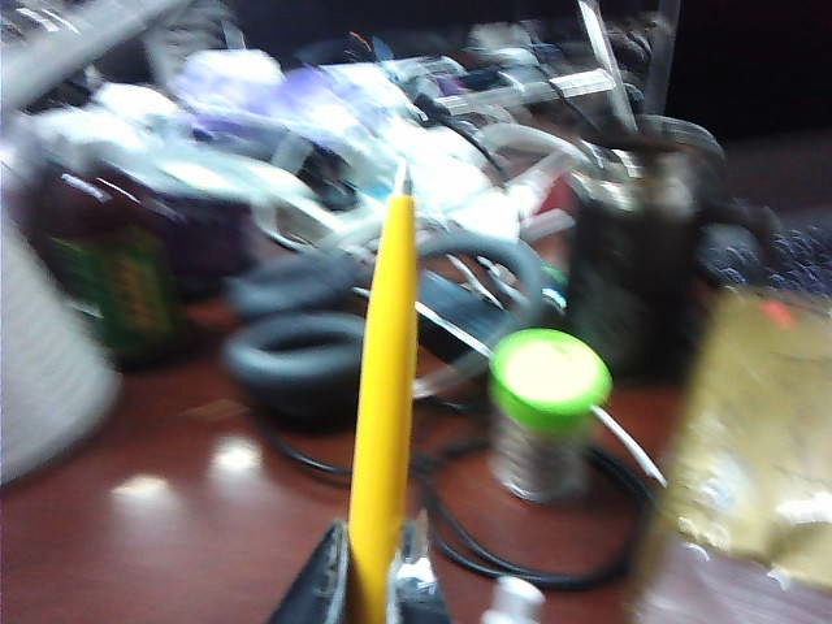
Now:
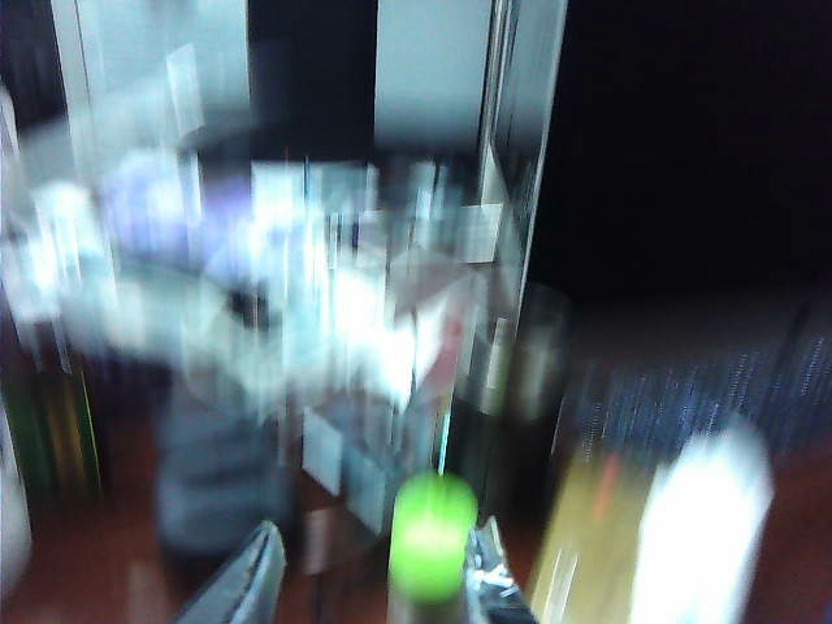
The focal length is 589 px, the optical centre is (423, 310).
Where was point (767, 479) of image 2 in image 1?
out of view
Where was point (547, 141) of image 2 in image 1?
out of view
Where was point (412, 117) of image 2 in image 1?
out of view
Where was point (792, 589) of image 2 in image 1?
out of view
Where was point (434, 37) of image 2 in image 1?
out of view
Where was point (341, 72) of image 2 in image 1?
out of view
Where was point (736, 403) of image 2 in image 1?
out of view
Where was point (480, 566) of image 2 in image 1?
on the gripper
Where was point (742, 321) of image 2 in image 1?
out of view
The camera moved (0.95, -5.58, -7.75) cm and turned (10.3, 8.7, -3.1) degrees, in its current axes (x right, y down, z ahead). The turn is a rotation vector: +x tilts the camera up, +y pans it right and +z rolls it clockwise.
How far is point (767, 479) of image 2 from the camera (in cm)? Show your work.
Match in image 1: out of view, so can't triangulate
Depth by eye ≈ 59.6 cm
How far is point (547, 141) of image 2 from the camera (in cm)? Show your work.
Match in image 1: out of view, so can't triangulate
Depth by eye ≈ 43.5 cm
